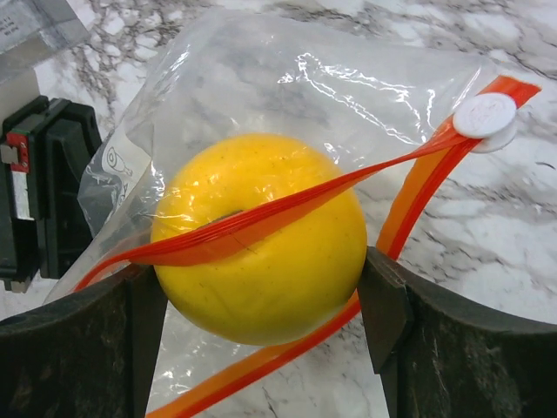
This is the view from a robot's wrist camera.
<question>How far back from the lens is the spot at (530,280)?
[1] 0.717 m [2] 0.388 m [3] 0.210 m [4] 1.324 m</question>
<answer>[3] 0.210 m</answer>
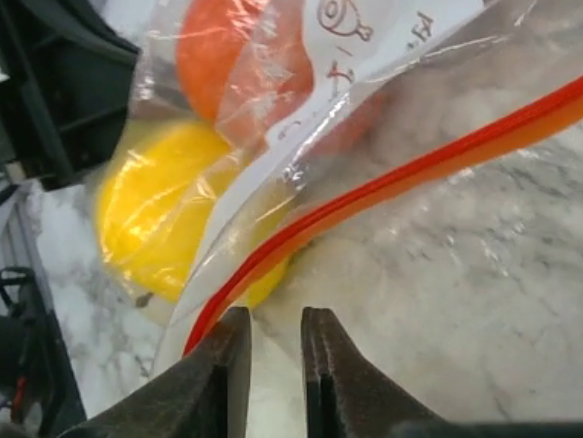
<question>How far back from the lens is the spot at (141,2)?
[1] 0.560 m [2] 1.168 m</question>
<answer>[1] 0.560 m</answer>
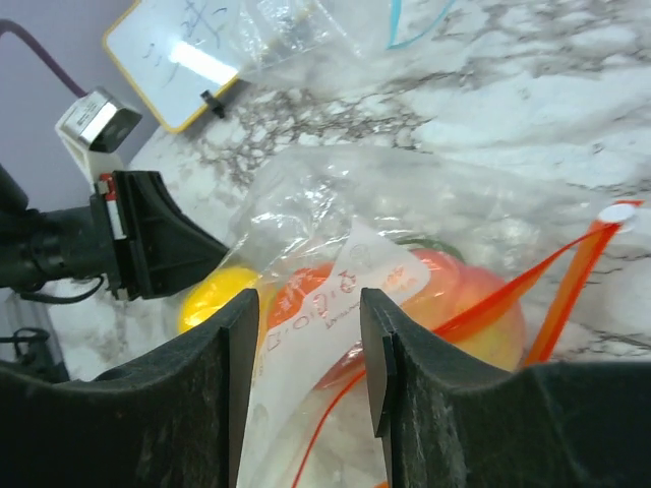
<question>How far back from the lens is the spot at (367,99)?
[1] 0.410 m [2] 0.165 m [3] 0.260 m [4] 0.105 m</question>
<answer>[1] 0.410 m</answer>
